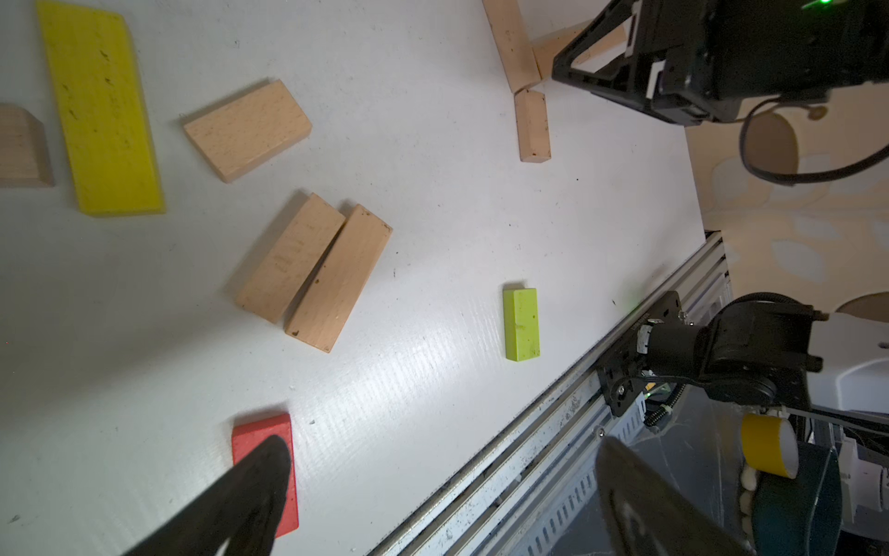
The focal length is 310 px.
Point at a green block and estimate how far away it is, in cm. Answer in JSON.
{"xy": [520, 300], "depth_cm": 27.5}
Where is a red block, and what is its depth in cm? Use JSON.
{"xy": [248, 435], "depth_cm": 16.9}
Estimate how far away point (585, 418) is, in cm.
33.5
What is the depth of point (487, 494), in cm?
26.3
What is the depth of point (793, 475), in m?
0.51
